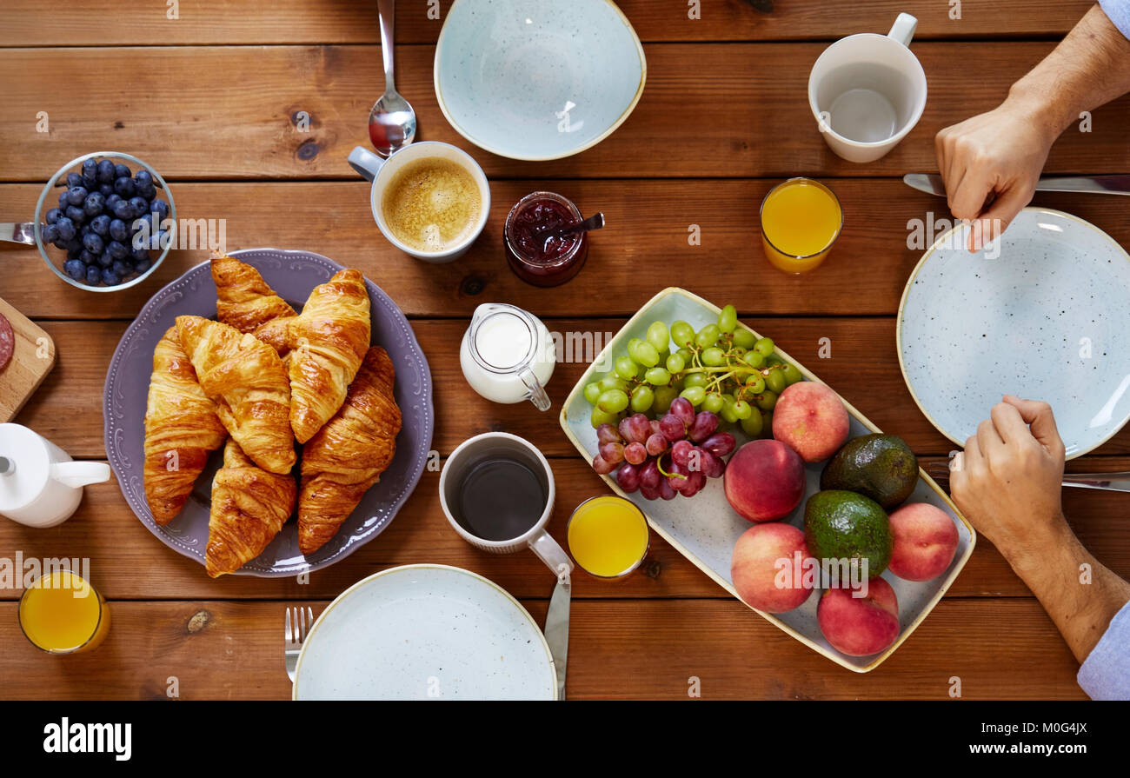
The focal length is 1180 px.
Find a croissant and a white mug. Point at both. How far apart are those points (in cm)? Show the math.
Croissant: pixel (348, 452), depth: about 91.5 cm
White mug: pixel (868, 92), depth: about 99.3 cm
Difference across the image: about 51.7 cm
Depth difference = 99.3 - 91.5 = 7.8 cm
Straight-line distance = sqrt(difference across the image^2 + depth difference^2) = sqrt(51.7^2 + 7.8^2) = 52.3 cm
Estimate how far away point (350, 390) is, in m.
0.941
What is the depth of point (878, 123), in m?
0.992
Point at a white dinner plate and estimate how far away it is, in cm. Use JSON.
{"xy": [425, 641], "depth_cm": 94.5}
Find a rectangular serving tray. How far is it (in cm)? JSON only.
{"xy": [716, 515], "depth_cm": 96.8}
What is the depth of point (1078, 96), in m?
0.956
